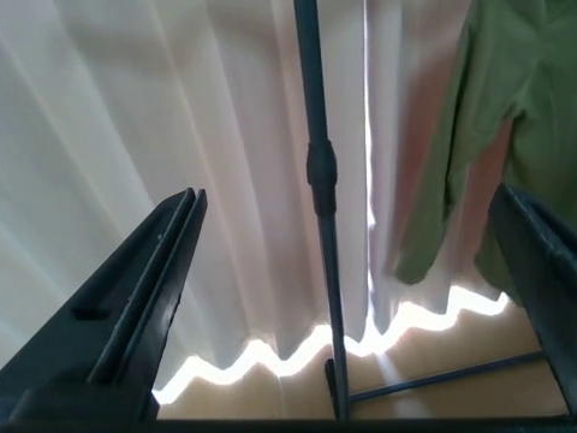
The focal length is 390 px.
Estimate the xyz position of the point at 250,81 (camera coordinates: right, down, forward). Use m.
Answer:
(-0.052, -0.188, 0.546)

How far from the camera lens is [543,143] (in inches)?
16.49

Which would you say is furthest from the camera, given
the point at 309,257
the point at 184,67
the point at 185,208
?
the point at 309,257

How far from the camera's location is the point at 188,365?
1.042m

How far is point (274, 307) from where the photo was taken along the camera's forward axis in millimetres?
889

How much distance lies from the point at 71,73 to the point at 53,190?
0.197m

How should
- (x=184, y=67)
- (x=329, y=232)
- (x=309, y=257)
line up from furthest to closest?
(x=309, y=257) > (x=184, y=67) > (x=329, y=232)

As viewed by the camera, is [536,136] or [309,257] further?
[309,257]

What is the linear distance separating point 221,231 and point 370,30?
1.370ft

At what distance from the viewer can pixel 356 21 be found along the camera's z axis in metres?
0.493

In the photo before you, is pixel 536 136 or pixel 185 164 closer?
pixel 536 136

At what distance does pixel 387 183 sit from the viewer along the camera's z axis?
0.670m

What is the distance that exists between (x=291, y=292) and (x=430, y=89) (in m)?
0.520

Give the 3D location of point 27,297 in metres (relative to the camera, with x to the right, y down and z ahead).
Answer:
(-0.490, 0.153, 0.763)

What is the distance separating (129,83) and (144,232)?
1.449ft

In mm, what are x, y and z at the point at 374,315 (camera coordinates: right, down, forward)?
(214, 247, 960)

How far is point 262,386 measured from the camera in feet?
3.381

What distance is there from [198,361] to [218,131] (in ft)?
2.236

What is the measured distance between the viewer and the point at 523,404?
0.891 metres

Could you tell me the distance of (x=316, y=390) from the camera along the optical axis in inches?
39.29

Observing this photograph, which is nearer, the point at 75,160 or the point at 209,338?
the point at 75,160

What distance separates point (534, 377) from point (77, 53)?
3.761ft

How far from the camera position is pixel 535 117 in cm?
41.0
